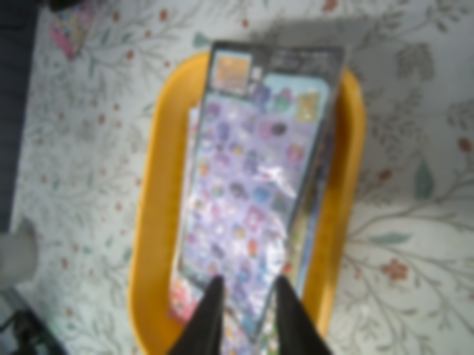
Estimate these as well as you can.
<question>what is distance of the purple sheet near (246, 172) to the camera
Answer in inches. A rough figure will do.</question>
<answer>approximately 6 inches</answer>
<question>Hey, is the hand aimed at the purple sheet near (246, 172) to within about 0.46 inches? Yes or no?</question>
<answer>no</answer>
